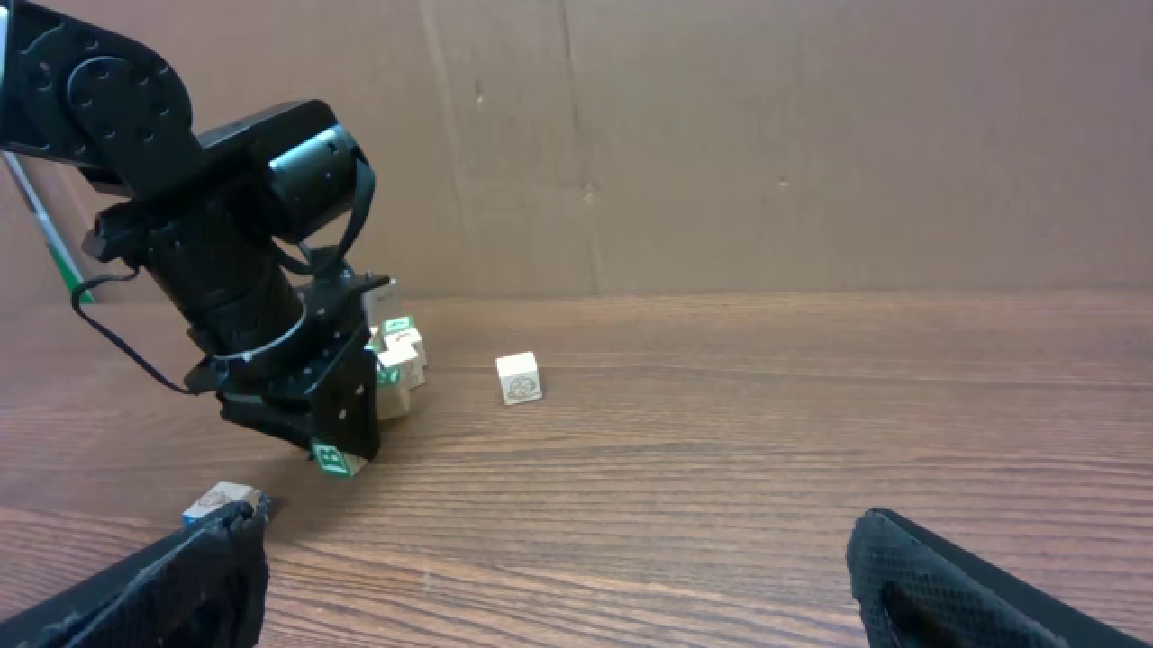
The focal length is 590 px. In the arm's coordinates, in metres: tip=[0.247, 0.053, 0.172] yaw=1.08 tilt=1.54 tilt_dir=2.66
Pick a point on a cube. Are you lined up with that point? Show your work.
Cube: pixel (517, 375)
Where the gripper would land if lowered straight down: below the picture
Offset right in the picture ≈ -0.066 m
Offset up in the picture ≈ 0.324 m
Picture right, in the arm's axes = (cos(yaw), sin(yaw)) = (cos(1.08), sin(1.08)) = (0.471, 0.882)
Picture up, in the arm's axes = (-sin(yaw), cos(yaw)) = (-0.882, 0.471)
Move = offset right × picture right + offset up × picture up = -0.066 × (0.471, 0.882) + 0.324 × (-0.882, 0.471) = (-0.317, 0.094) m
Target = tip + move = (0.247, 0.053) + (-0.317, 0.094) = (-0.070, 0.147) m
Distance to move = √((-0.317)² + 0.094²) = 0.331 m
Lined up (within 0.02 m)? 0.331 ≥ 0.02, so no
